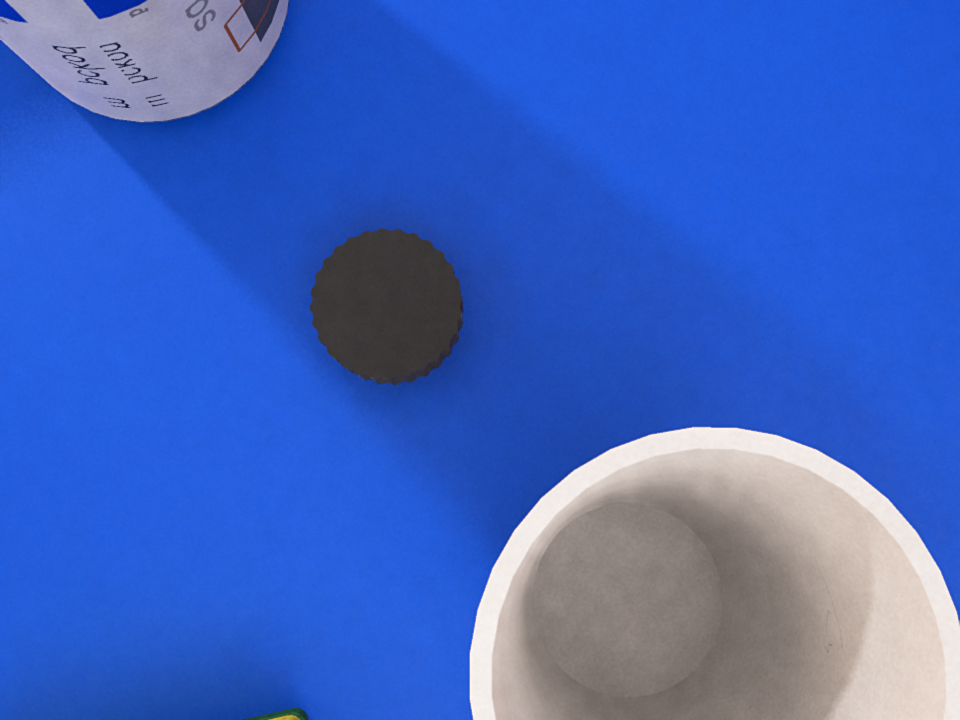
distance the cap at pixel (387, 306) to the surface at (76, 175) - 0.084 metres.
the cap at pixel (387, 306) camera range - 0.225 metres.
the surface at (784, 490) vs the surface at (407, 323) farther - The surface at (407, 323).
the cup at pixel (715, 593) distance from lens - 0.230 metres.
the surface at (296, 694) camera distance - 0.231 metres.
